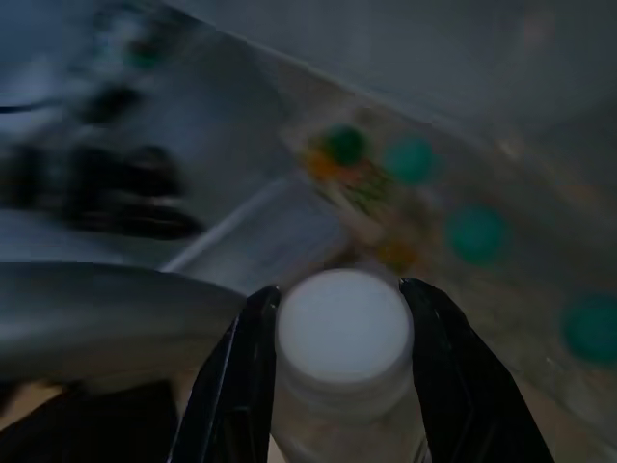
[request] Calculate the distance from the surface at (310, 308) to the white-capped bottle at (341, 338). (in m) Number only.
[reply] 0.010
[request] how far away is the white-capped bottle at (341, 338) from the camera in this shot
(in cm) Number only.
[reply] 8.8
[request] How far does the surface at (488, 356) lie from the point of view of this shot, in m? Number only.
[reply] 0.076
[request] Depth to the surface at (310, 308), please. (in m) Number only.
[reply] 0.093
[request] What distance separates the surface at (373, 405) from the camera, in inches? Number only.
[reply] 3.4
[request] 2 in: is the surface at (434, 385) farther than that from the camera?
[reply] Yes.
